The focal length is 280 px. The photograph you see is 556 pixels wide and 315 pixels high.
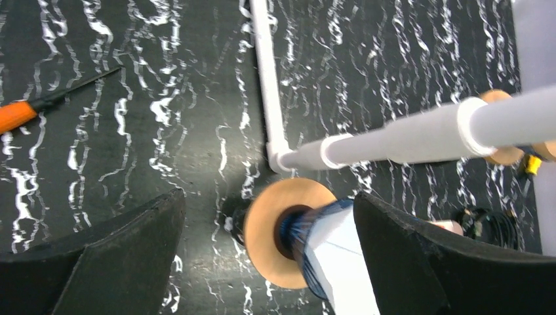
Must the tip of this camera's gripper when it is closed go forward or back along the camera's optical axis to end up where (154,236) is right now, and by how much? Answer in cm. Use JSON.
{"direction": "back", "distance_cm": 4.0}

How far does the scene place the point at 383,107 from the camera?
550 millimetres

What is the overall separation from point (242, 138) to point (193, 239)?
0.550 ft

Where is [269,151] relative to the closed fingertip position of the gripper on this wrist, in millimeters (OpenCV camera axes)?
(-4, -31, 298)

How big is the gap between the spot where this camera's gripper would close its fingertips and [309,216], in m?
0.126

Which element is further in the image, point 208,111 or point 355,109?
point 355,109

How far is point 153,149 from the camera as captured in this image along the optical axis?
40.3 centimetres

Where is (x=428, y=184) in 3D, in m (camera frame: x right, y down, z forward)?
(0.315, 0.049, 0.570)

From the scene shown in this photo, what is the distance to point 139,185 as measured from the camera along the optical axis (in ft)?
1.287

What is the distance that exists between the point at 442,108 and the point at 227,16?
1.295 feet

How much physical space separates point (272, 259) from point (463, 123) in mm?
216

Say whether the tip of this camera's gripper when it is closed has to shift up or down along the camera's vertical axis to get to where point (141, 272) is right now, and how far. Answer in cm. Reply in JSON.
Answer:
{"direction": "down", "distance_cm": 2.2}

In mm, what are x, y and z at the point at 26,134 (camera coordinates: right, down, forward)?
(-312, -33, 354)

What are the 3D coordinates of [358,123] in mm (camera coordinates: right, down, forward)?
(158, -68, 526)

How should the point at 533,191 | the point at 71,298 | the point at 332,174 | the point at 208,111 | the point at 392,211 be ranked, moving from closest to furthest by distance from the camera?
the point at 71,298, the point at 392,211, the point at 208,111, the point at 332,174, the point at 533,191

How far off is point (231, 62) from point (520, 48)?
76.2 cm

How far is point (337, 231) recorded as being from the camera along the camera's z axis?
0.733 feet

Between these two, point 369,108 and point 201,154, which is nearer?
point 201,154

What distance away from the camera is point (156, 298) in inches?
4.44

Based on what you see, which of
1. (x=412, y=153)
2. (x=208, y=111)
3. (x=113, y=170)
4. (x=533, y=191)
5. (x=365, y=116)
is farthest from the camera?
(x=533, y=191)

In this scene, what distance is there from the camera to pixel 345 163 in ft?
0.924

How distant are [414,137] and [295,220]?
6.08 inches

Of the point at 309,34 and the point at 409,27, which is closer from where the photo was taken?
the point at 309,34

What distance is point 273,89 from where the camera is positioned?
447mm

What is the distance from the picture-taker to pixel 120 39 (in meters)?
0.402

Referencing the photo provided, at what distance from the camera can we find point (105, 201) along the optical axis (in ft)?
1.235

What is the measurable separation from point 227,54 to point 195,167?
0.619 ft
